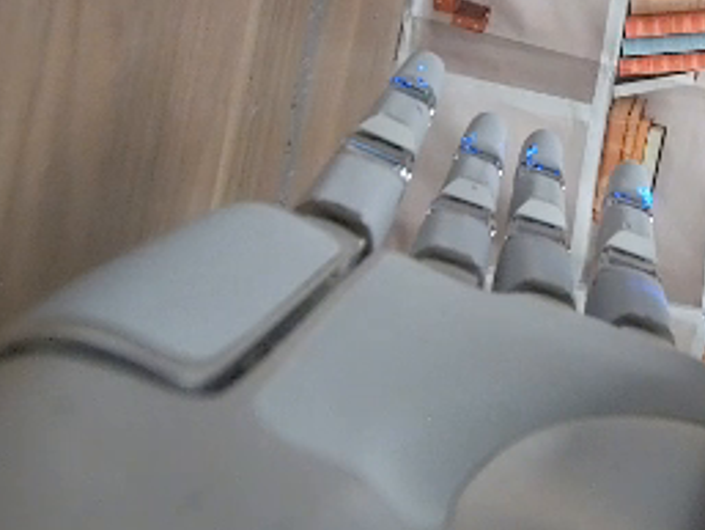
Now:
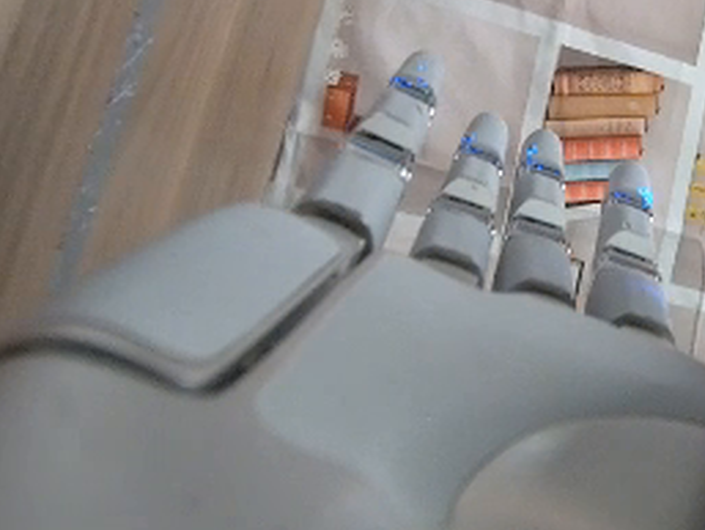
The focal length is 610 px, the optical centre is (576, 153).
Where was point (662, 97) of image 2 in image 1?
out of view
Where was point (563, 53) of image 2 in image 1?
out of view
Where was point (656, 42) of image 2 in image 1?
out of view
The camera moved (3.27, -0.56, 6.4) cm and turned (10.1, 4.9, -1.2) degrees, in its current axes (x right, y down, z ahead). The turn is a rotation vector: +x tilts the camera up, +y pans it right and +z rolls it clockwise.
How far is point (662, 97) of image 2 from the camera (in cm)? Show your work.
In image 1: out of view, so can't triangulate
Depth by eye ≈ 59.7 cm
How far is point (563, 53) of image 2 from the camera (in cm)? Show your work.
In image 1: out of view, so can't triangulate
Depth by eye ≈ 57.7 cm
